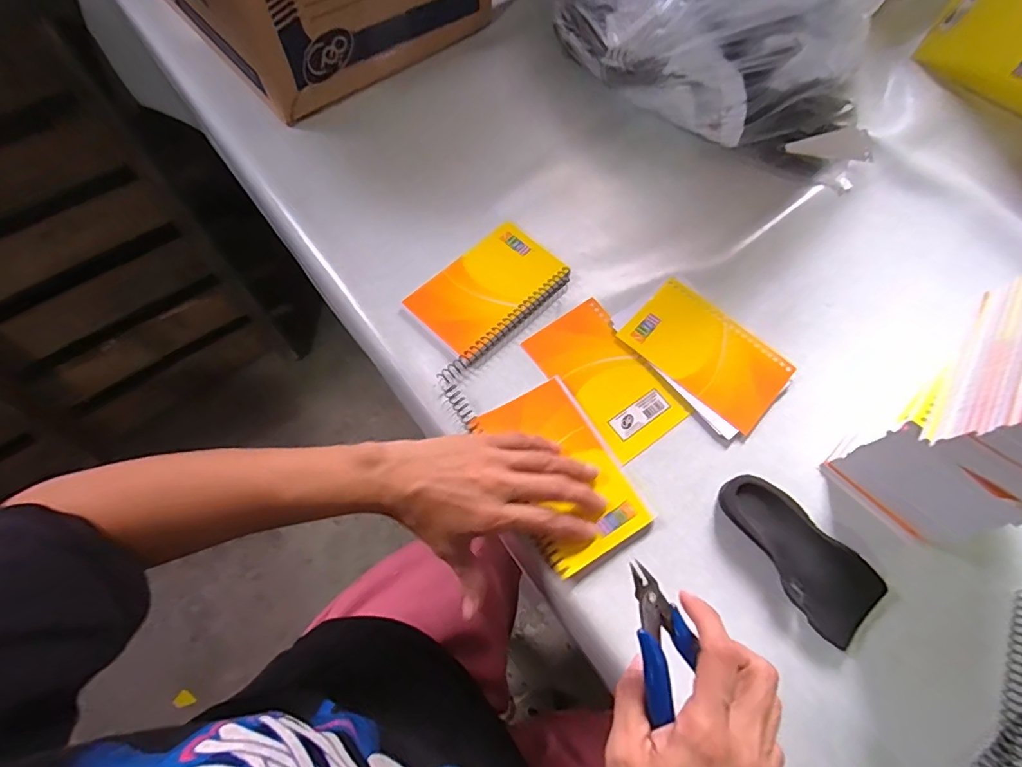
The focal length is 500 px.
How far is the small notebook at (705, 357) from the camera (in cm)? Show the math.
Edge pixels: (644, 305), (772, 405)
Real size ~ 13.7 cm
Apparent size = sqrt((772 - 644)**2 + (405 - 305)**2) = 162 px
Distance = focal length * real size / apparent size = 500 * 13.7 / 162 = 42.3 cm
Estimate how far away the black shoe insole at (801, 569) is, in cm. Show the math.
Edge pixels: (726, 482), (864, 621)
Real size ~ 13.7 cm
Apparent size = sqrt((864 - 726)**2 + (621 - 482)**2) = 196 px
Distance = focal length * real size / apparent size = 500 * 13.7 / 196 = 34.9 cm
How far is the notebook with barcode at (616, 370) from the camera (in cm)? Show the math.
Edge pixels: (555, 320), (658, 440)
Real size ~ 13.0 cm
Apparent size = sqrt((658 - 555)**2 + (440 - 320)**2) = 158 px
Distance = focal length * real size / apparent size = 500 * 13.0 / 158 = 41.1 cm
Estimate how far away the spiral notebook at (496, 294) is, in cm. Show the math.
Edge pixels: (436, 336), (538, 243)
Real size ~ 12.0 cm
Apparent size = sqrt((538 - 436)**2 + (336 - 243)**2) = 138 px
Distance = focal length * real size / apparent size = 500 * 12.0 / 138 = 43.5 cm
